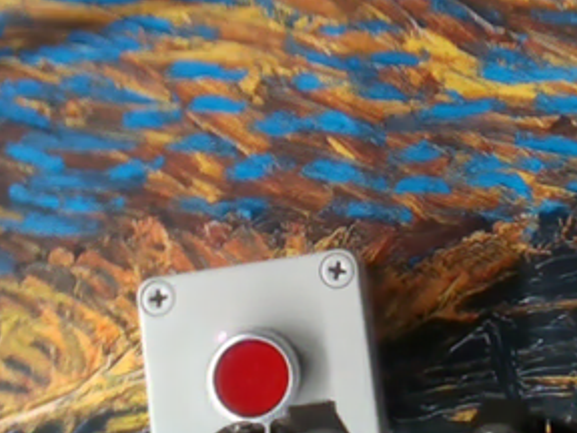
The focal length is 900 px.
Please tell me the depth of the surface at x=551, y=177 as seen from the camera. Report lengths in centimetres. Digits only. 37.6
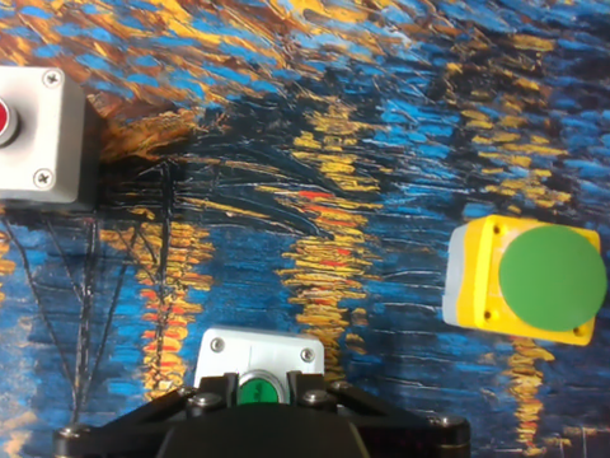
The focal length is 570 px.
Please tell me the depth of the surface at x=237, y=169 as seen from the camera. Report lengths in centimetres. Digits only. 41.6
